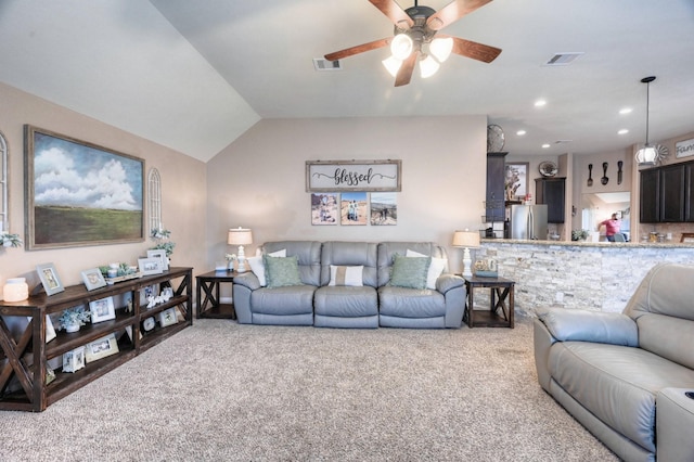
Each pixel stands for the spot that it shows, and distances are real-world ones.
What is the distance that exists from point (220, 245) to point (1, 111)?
9.67 feet

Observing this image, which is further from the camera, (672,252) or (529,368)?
(672,252)

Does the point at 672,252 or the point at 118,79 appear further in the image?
the point at 672,252

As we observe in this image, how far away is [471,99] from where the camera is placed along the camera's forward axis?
3957 mm

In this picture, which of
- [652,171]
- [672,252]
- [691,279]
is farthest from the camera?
[652,171]

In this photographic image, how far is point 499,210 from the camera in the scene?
4574mm

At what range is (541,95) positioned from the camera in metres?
3.88

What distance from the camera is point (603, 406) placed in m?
1.66

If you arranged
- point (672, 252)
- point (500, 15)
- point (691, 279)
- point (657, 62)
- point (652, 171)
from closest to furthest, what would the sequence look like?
point (691, 279) → point (500, 15) → point (657, 62) → point (672, 252) → point (652, 171)

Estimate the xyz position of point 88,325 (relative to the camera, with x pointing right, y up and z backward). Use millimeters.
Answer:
(-2210, -811, -2646)

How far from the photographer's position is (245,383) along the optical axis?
94.8 inches

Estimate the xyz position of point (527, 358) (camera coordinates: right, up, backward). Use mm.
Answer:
(1668, -1177, -2861)

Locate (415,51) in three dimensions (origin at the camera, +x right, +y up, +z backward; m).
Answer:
(0.47, 1.24, -2.13)

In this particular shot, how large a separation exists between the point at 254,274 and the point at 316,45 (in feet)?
8.85

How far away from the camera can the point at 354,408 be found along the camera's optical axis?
2.08m

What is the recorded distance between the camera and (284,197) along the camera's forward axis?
4.80 metres

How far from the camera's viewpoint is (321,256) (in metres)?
4.38

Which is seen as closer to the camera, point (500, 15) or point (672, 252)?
point (500, 15)

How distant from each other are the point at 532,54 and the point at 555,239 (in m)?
5.48

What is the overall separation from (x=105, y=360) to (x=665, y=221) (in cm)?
829

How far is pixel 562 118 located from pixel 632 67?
159 centimetres

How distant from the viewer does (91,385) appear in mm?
2383

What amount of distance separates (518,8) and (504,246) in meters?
2.96
